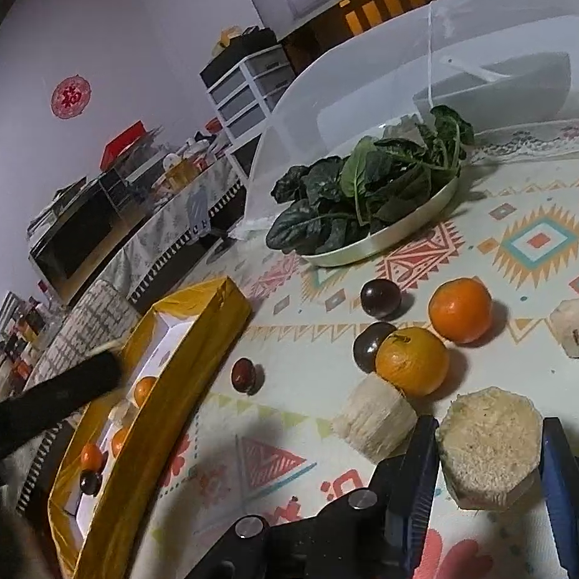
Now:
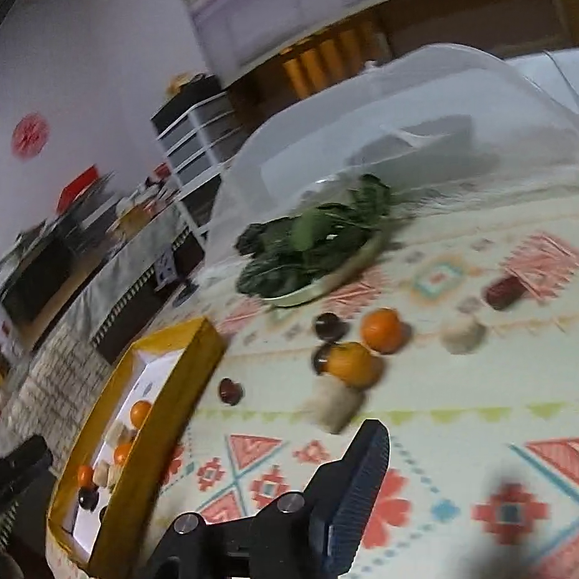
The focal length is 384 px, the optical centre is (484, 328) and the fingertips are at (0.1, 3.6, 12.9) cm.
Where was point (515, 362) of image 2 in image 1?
out of view
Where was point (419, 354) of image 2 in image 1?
[517, 351]
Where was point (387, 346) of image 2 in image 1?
[469, 335]
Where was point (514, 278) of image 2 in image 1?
out of view
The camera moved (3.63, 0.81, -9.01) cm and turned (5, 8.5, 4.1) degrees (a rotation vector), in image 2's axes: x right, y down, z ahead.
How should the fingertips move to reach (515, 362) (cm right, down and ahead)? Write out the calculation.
In image 1: out of view, so can't triangulate
Depth: about 24.3 cm
Right of the camera = (x - centre x) * depth / focal length = (515 - 484) * 24.3 / 384 = 2.0 cm
Down from the camera = (y - centre y) * depth / focal length = (362 - 328) * 24.3 / 384 = 2.2 cm
From the fingertips = (right, down, depth) - fingertips = (2.0, 2.2, 24.3) - (0.1, 3.6, 12.9) = (1.9, -1.4, 11.4) cm
If I closed now, would that point be between the fingertips? no
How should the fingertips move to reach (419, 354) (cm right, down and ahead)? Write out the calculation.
In image 1: (517, 351)
Lens distortion: small
Corrected for the turn = (517, 351) rotated by (-5, -8.5, -4.1) degrees = (463, 384)
Shift in x = 463 - 419 = 44 px
Pixels from centre = 463 - 484 = -21 px
Depth = (focal length * move right - pixels from centre * move ahead) / shift = (384 * 3.63 - (-21) * (-9.01)) / 44 = (1393.92 - 189.21) / 44 = 1204.71 / 44 = 27.4 cm
Right of the camera = (x - centre x) * depth / focal length = (419 - 484) * 27.4 / 384 = -4.6 cm
Down from the camera = (y - centre y) * depth / focal length = (354 - 328) * 27.4 / 384 = 1.9 cm
From the fingertips = (right, down, depth) - fingertips = (-4.6, 1.9, 27.4) - (0.1, 3.6, 12.9) = (-4.7, -1.7, 14.5) cm
If I closed now, would that point be between the fingertips? no
